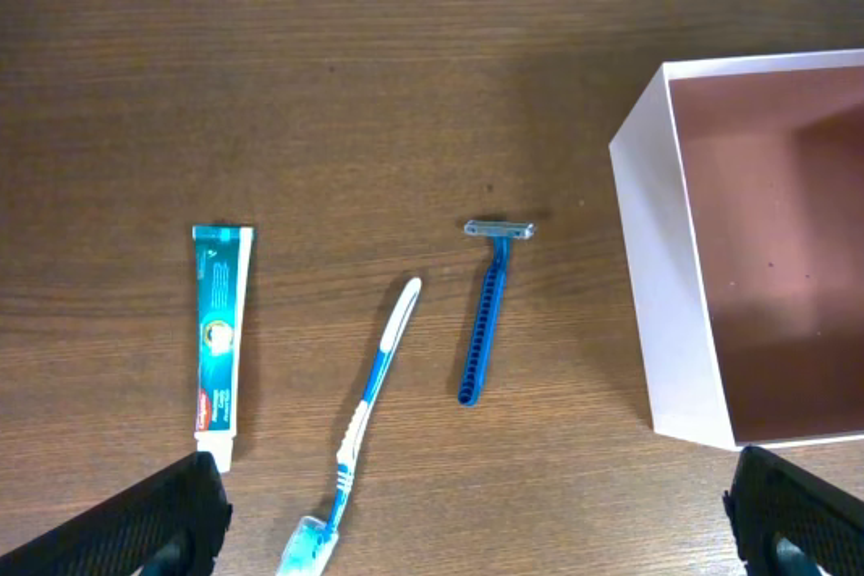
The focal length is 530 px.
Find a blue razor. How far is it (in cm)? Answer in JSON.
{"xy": [504, 232], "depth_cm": 32.6}
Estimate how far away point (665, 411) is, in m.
0.298
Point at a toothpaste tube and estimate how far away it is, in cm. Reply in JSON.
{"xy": [224, 241], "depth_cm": 31.9}
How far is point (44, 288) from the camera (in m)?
0.318
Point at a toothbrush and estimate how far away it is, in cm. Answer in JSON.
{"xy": [313, 539], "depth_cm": 29.0}
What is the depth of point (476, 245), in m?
0.336
